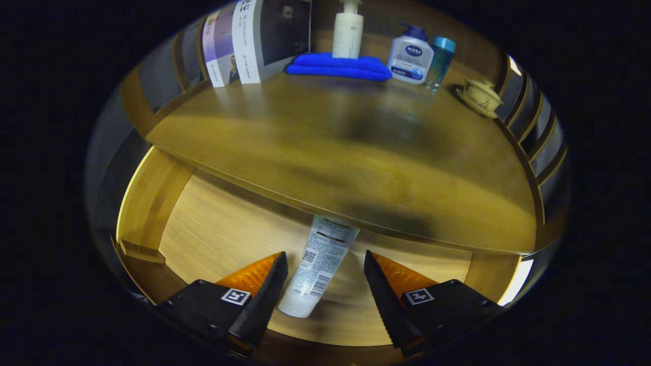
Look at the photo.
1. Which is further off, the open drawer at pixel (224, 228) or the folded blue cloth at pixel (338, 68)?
the open drawer
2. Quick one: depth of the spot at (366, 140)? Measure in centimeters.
10.6 centimetres
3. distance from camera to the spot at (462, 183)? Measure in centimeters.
9.2 centimetres
